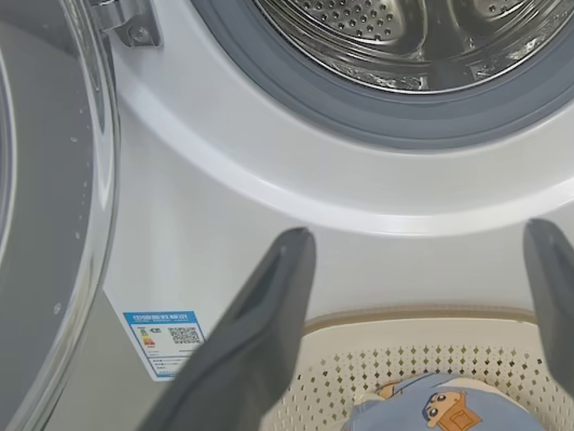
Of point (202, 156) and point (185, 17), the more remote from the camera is point (202, 156).
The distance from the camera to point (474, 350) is 19.7 inches.
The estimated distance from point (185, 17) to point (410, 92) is 6.6 inches.
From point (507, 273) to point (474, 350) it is 3.3 inches.
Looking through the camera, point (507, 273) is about 18.2 inches away.
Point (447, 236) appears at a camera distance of 17.5 inches.
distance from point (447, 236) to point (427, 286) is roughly 2.4 inches
